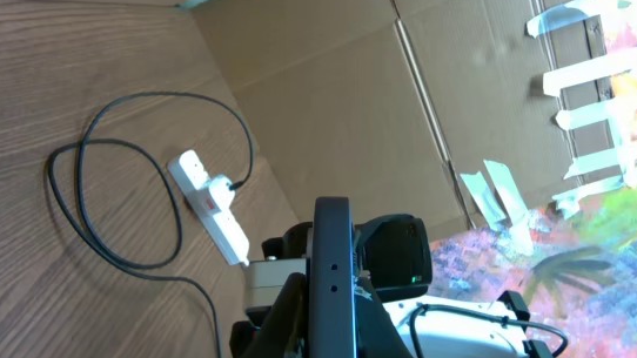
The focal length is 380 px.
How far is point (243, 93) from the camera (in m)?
0.96
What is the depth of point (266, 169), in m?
0.99
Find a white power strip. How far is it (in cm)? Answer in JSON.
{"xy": [206, 190], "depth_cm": 59.1}
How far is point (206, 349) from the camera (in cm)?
52.1
